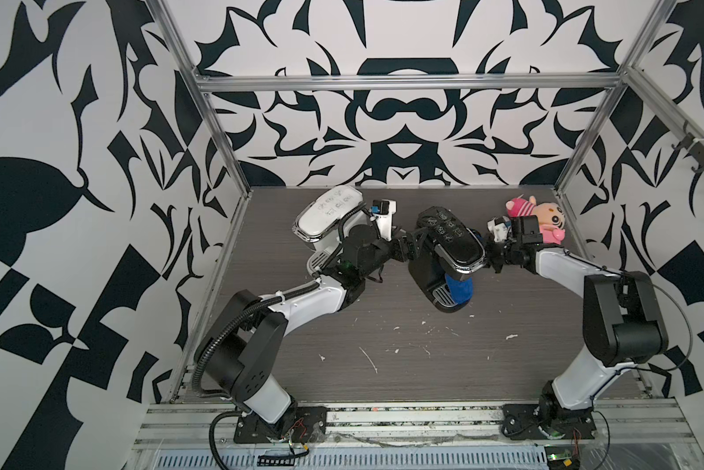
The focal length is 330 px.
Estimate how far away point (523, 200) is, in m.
1.12
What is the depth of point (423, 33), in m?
0.85
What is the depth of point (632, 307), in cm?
53.8
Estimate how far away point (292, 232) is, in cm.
82.6
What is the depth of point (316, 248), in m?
0.85
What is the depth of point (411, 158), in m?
1.16
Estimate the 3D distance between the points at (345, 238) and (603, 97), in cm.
88.9
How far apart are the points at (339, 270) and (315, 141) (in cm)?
57.4
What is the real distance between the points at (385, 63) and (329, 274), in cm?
60.3
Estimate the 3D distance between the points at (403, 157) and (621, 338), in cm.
83.6
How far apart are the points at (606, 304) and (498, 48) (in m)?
0.70
